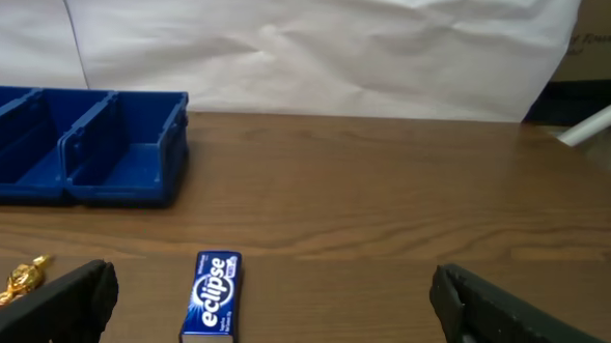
The distance between the lens and the blue pack seen at 211,320 is 23.7 cm.
The distance between the lens and the gold candy is 27.1 cm.
Lining up the fingers on the blue pack seen at 211,320 means moving them 4.8 cm left and 13.8 cm down.
Horizontally, the gold candy is offset from the gripper to the left.
